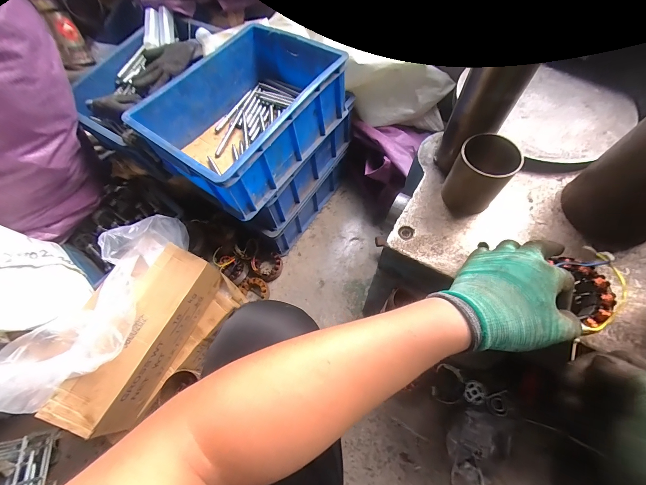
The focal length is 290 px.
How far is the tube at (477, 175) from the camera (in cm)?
38.4
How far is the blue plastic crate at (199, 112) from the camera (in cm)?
64.4
